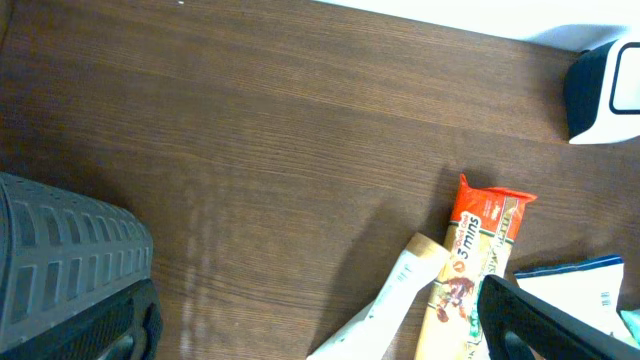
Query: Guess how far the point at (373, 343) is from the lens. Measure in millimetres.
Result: 378 mm
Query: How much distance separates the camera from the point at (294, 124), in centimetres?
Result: 43.9 cm
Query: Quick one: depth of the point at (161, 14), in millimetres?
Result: 444 mm
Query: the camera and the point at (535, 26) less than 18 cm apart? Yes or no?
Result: no
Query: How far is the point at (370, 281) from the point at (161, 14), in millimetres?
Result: 459 mm
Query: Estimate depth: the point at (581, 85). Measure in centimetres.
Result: 43.9 cm
